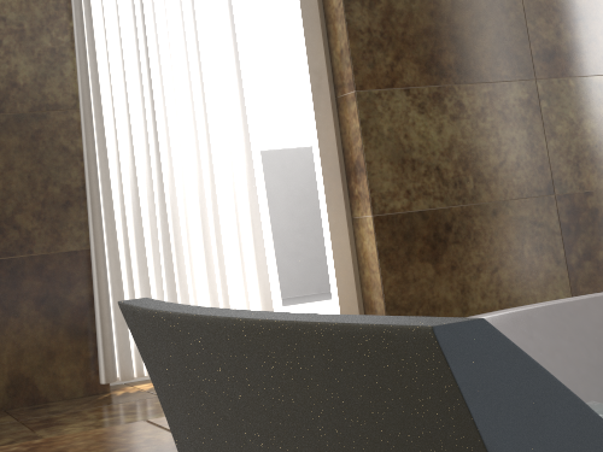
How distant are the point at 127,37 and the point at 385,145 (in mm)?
823

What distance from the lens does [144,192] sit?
8.76 ft

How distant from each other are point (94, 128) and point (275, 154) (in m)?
3.09

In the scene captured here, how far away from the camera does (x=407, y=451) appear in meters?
0.34

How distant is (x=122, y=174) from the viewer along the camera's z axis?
268cm

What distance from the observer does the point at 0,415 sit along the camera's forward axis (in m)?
2.47

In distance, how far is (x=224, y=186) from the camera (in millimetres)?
2804

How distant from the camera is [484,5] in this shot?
321 cm

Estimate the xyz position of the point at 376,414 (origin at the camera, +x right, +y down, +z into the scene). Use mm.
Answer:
(23, 57, 341)

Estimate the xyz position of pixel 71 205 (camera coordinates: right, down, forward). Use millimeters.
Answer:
(-582, -51, 2633)

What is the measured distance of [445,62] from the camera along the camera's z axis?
10.3 feet

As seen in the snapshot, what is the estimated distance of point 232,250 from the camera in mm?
2805

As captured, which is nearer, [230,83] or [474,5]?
[230,83]

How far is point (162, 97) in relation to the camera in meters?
2.70

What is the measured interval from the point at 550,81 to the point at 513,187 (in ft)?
1.22

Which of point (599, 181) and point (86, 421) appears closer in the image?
point (86, 421)

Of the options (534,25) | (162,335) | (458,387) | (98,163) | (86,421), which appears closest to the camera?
(458,387)

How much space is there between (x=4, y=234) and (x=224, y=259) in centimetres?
58

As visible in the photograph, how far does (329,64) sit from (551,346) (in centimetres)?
174

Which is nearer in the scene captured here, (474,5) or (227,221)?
(227,221)

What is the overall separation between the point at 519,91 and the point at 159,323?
2.89 meters

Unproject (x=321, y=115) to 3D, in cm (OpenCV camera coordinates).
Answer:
(6, -33, 306)

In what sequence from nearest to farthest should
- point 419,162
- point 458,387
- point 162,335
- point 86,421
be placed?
1. point 458,387
2. point 162,335
3. point 86,421
4. point 419,162
